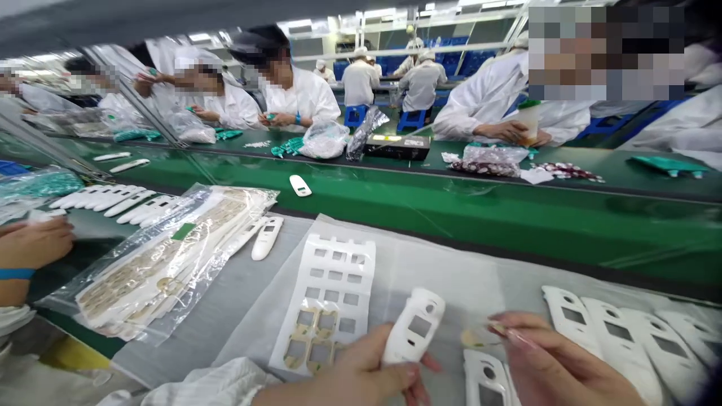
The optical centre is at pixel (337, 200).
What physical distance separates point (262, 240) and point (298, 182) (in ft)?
0.90

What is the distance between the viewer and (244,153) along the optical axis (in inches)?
32.51

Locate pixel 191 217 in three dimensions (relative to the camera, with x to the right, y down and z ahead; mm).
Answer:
(-377, 60, 455)

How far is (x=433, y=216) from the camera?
0.77 m

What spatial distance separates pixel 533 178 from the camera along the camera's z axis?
0.55 metres

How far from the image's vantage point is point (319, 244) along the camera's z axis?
30.7 cm

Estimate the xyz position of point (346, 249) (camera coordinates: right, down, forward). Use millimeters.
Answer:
(16, 112, 301)

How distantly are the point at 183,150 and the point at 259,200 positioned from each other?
0.82 m

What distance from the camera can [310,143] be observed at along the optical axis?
652mm

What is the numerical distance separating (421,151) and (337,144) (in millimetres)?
311

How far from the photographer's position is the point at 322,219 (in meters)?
0.41

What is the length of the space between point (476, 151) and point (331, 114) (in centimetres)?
68.3

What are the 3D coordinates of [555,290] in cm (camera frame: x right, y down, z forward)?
(34.8, 19.1, 27.8)

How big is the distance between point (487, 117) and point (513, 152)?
419 mm

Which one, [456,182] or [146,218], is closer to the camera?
[146,218]

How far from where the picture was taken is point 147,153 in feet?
3.85

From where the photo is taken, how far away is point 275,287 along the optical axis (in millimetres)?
291

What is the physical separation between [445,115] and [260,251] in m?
1.03

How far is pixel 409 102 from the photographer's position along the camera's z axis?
252.0 cm
